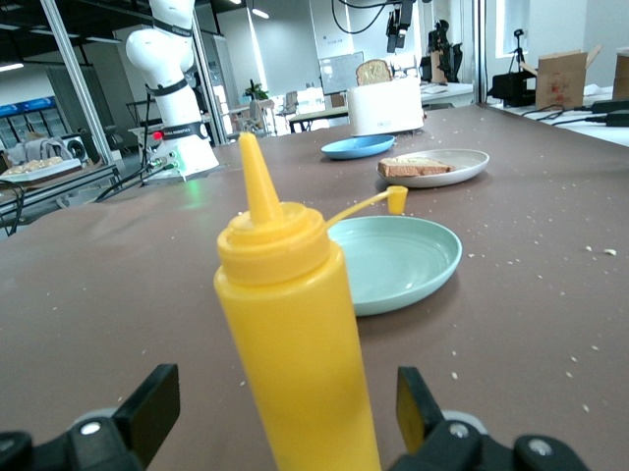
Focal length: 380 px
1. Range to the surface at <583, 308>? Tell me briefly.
Somewhere near 29.0 cm.
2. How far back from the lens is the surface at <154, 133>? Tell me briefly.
Roughly 109.8 cm.
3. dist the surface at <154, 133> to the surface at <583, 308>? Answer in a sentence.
It's about 111.2 cm.
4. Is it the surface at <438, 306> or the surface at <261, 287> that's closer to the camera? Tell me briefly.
Should be the surface at <261, 287>.
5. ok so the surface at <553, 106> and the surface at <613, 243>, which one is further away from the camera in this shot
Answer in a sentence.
The surface at <553, 106> lies farther out.
